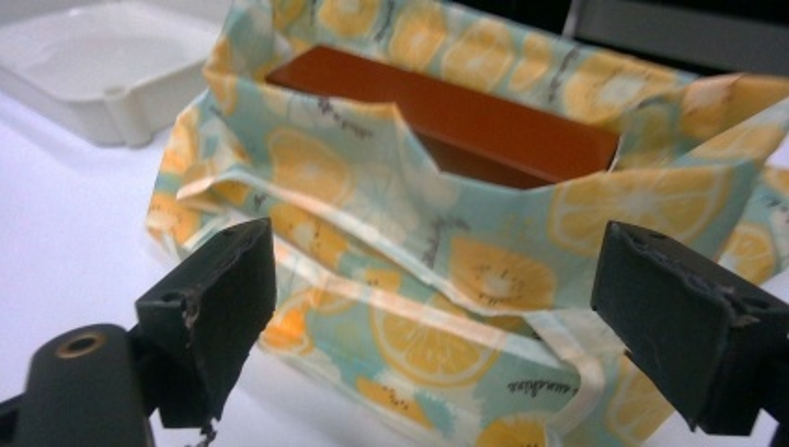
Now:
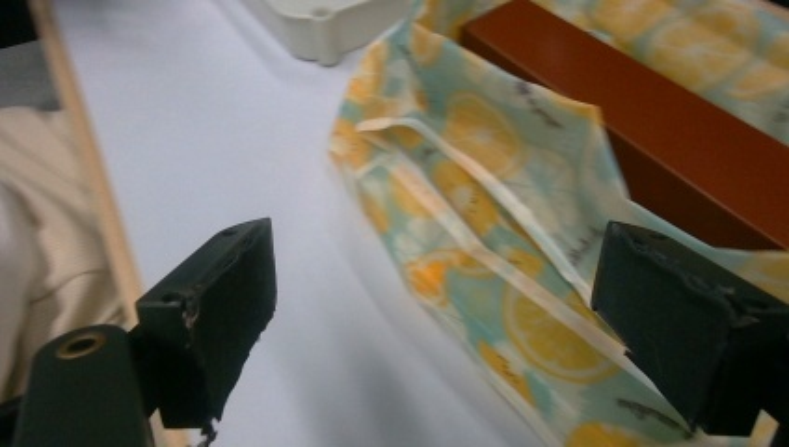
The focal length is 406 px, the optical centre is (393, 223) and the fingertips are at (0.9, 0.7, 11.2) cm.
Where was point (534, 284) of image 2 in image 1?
[397, 297]
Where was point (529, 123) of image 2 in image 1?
[344, 141]
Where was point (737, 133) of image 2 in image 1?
[525, 114]
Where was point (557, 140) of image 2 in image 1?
[375, 149]
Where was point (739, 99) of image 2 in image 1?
[519, 91]
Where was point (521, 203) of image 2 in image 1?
[364, 223]
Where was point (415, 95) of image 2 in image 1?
[234, 148]
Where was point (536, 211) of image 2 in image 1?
[380, 226]
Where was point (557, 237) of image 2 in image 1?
[407, 245]
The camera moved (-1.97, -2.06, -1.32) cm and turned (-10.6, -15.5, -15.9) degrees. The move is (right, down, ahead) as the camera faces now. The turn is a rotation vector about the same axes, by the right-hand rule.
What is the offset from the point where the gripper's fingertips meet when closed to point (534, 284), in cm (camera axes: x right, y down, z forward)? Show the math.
Same point in image 1: (397, 297)
Lens distortion: small
With the camera's turn undone = (397, 297) rotated by (10.6, 15.5, 15.9) degrees = (497, 237)
Disparity in y = 237 - 284 = -47 px
Pixels from centre = 237 - 223 = 14 px
Depth = (focal length * move down - pixels from centre * move ahead) / disparity = (406 * (-2.06) - 14 * (-1.32)) / (-47) = (-836.36 - (-18.48)) / (-47) = -817.88 / (-47) = 17.4 cm
Right of the camera = (x - centre x) * depth / focal length = (534 - 393) * 17.4 / 406 = 6.0 cm
Down from the camera = (y - centre y) * depth / focal length = (284 - 223) * 17.4 / 406 = 2.6 cm
From the fingertips = (right, down, depth) - fingertips = (6.0, 2.6, 17.4) - (0.9, 0.7, 11.2) = (5.1, 1.9, 6.2) cm
Between the fingers? no
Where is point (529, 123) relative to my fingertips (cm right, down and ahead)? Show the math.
Same point in image 1: (344, 141)
Lens distortion: small
With the camera's turn undone = (344, 141) rotated by (10.6, 15.5, 15.9) degrees = (491, 62)
Disparity in y = 62 - 123 = -61 px
Pixels from centre = 62 - 223 = -161 px
Depth = (focal length * move down - pixels from centre * move ahead) / disparity = (406 * (-2.06) - (-161) * (-1.32)) / (-61) = (-836.36 - 212.52) / (-61) = -1048.88 / (-61) = 17.2 cm
Right of the camera = (x - centre x) * depth / focal length = (529 - 393) * 17.2 / 406 = 5.8 cm
Down from the camera = (y - centre y) * depth / focal length = (123 - 223) * 17.2 / 406 = -4.2 cm
From the fingertips = (right, down, depth) - fingertips = (5.8, -4.2, 17.2) - (0.9, 0.7, 11.2) = (4.9, -4.9, 6.0) cm
Between the fingers? no
